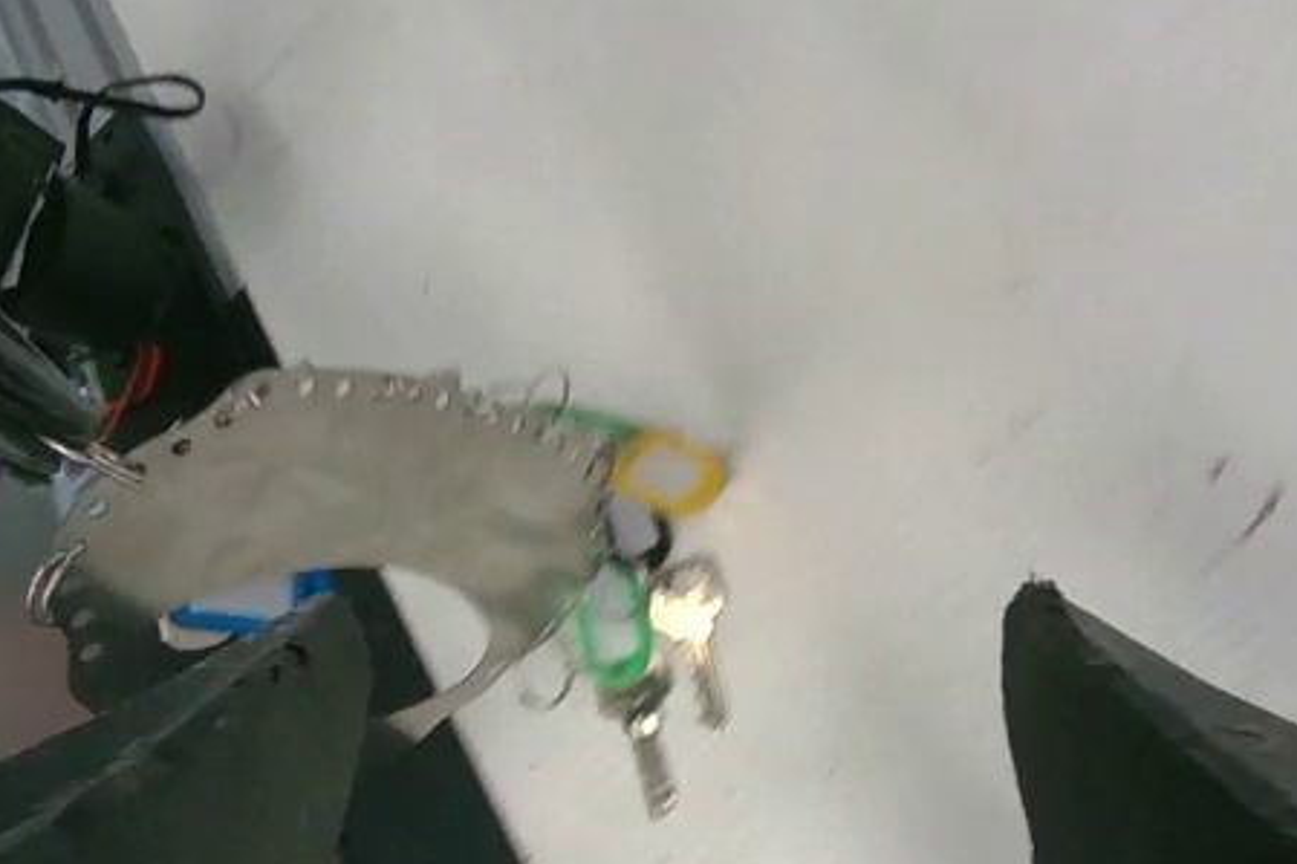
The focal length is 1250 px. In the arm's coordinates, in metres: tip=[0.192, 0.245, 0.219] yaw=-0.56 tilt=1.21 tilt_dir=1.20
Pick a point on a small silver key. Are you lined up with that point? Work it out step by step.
Small silver key: at (634, 703)
Spot straight below the gripper: (1052, 727)
Error right in the picture ≈ -0.125 m
Error up in the picture ≈ 0.013 m
Picture right, in the arm's axes = (cos(yaw), sin(yaw)) = (cos(-0.56), sin(-0.56)) = (0.847, -0.531)
Picture up, in the arm's axes = (-sin(yaw), cos(yaw)) = (0.531, 0.847)
Move = error right · picture right + error up · picture up = -0.125 · (0.847, -0.531) + 0.013 · (0.531, 0.847) = (-0.099, 0.077) m
Goal = tip + move = (0.192, 0.245) + (-0.099, 0.077) = (0.093, 0.322) m
Length of the move = √((-0.099)² + 0.077²) = 0.125 m
Lined up (within 0.02 m)? 0.125 ≥ 0.02, so no
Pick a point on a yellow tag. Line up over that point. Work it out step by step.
Yellow tag: at (668, 472)
Spot straight below the gripper: (1052, 727)
Error right in the picture ≈ -0.111 m
Error up in the picture ≈ 0.084 m
Picture right, in the arm's axes = (cos(yaw), sin(yaw)) = (cos(-0.56), sin(-0.56)) = (0.847, -0.531)
Picture up, in the arm's axes = (-sin(yaw), cos(yaw)) = (0.531, 0.847)
Move = error right · picture right + error up · picture up = -0.111 · (0.847, -0.531) + 0.084 · (0.531, 0.847) = (-0.049, 0.130) m
Goal = tip + move = (0.192, 0.245) + (-0.049, 0.130) = (0.143, 0.375) m
Length of the move = √((-0.049)² + 0.130²) = 0.139 m
Lined up to begin with (within 0.02 m)? 0.139 ≥ 0.02, so no
